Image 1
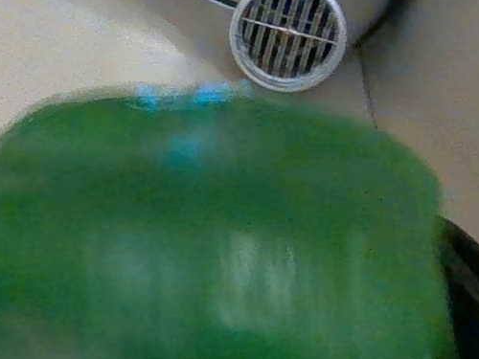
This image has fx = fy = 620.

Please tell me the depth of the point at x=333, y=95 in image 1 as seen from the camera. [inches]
13.8
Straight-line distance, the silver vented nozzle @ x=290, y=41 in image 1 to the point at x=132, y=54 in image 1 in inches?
2.9
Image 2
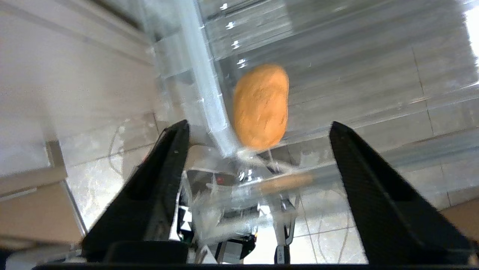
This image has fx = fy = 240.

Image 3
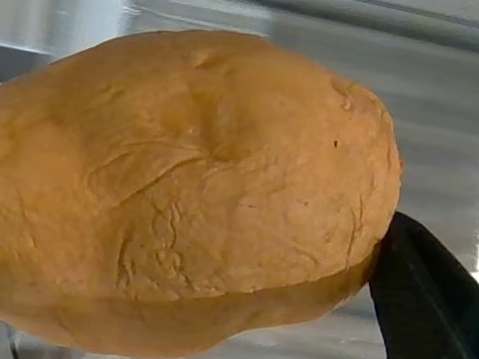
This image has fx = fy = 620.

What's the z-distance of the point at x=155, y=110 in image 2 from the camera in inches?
47.8
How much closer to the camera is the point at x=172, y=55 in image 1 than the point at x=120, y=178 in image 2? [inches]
41.1
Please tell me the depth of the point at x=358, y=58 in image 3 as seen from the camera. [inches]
17.4
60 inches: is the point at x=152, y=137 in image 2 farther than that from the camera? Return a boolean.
false
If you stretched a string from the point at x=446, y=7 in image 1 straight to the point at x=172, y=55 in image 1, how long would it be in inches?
5.5
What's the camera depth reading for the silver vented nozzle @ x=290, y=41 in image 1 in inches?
11.8
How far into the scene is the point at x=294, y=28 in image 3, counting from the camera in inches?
17.1
